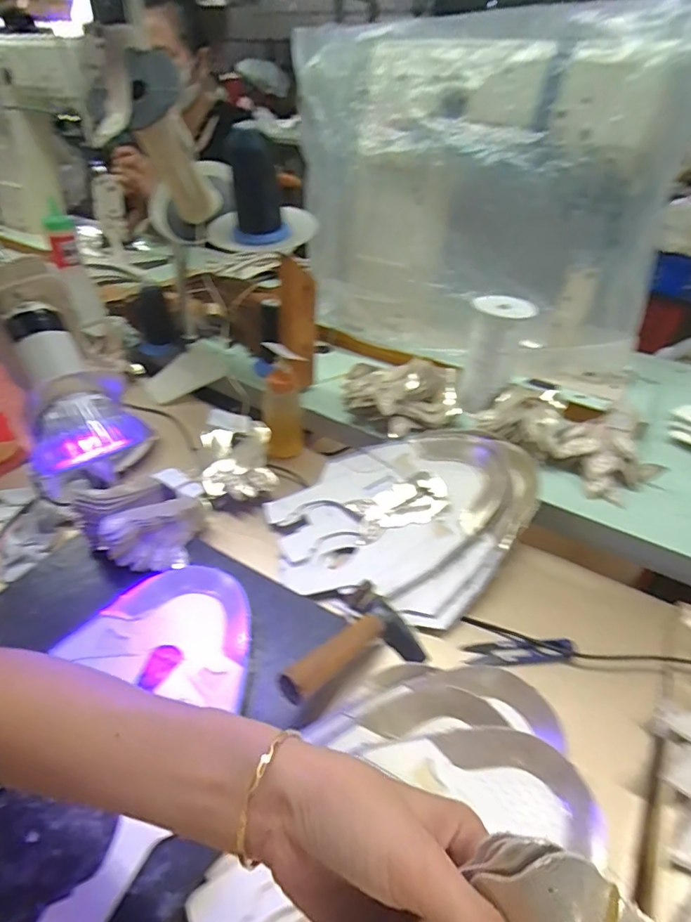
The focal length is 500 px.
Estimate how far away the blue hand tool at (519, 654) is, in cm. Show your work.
Opposite edges: (464, 651), (573, 644)
Real size across the line of sight ≈ 10.0 cm
Size in pixels = √((573 - 464)² + (651 - 644)²) = 109 px
Depth = focal length · real size / size in pixels = 500 · 10.0 / 109 = 45.9 cm
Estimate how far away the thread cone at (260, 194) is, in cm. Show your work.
Opposite edges: (250, 127), (262, 245)
Real size across the line of sight ≈ 13.6 cm
Size in pixels = √((262 - 250)² + (245 - 127)²) = 119 px
Depth = focal length · real size / size in pixels = 500 · 13.6 / 119 = 57.1 cm
